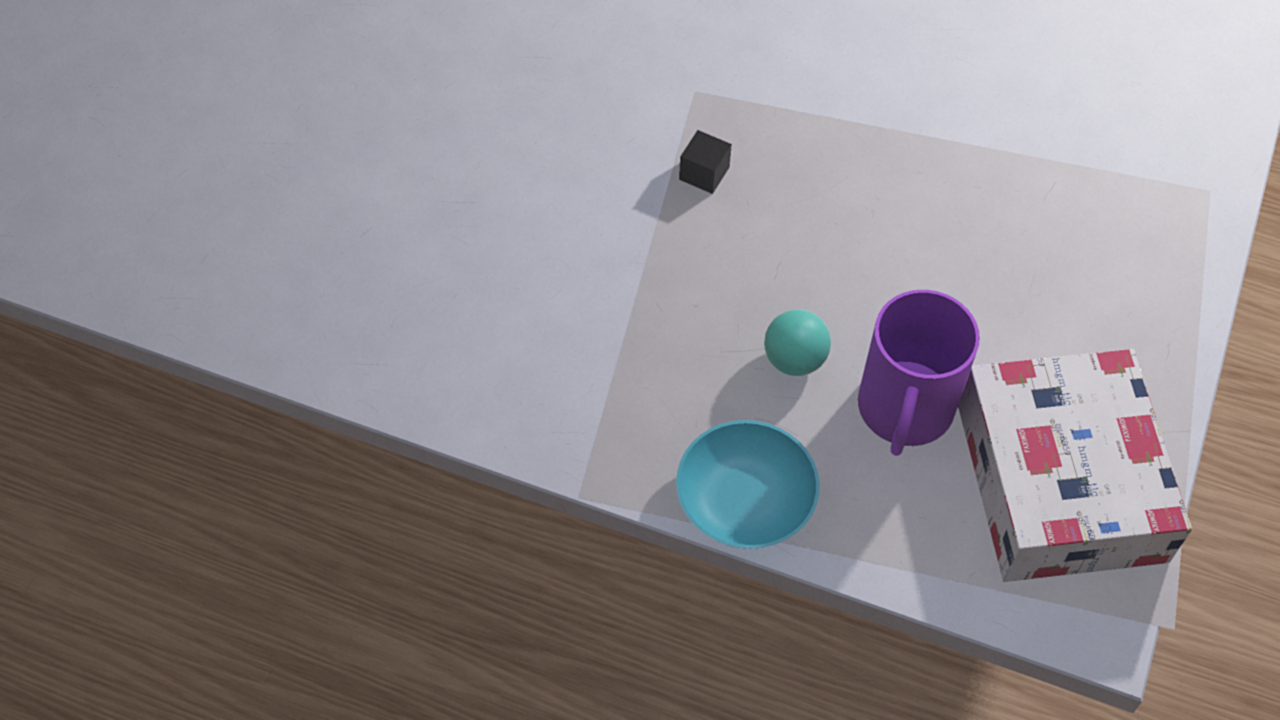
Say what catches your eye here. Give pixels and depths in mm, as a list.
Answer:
- box (1071, 465): 1361 mm
- ball (797, 342): 1431 mm

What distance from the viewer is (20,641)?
2.129 meters

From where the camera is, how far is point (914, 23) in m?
1.685

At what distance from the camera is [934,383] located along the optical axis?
1.352 metres

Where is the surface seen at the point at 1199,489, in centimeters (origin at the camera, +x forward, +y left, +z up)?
(226.0, -73.6, -17.0)

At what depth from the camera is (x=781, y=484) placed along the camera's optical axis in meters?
1.417

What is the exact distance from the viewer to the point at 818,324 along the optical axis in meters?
1.442

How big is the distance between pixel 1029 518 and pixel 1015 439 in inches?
2.75

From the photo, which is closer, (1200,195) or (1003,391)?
(1003,391)

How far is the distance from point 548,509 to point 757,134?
2.548 feet

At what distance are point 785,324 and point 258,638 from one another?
3.251 ft

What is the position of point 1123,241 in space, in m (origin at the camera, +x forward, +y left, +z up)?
(1.553, -0.437, 0.107)

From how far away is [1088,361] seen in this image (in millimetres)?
1411

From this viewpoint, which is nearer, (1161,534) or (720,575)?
(1161,534)

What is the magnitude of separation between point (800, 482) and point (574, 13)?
21.89 inches

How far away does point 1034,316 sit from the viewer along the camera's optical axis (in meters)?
1.510

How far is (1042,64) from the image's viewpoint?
166.0 centimetres
